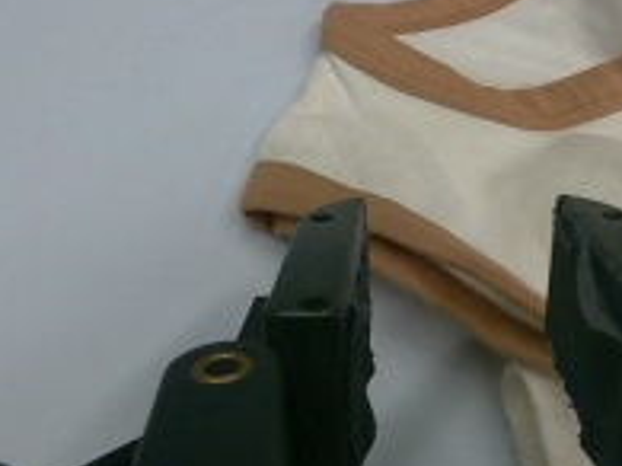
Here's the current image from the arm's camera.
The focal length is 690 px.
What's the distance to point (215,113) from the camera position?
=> It's about 0.169 meters away.
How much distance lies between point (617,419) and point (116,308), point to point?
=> Around 0.101 meters, point to point.
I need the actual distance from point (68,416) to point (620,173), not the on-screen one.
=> Around 0.125 meters.
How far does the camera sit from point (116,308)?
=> I'd estimate 0.145 meters.
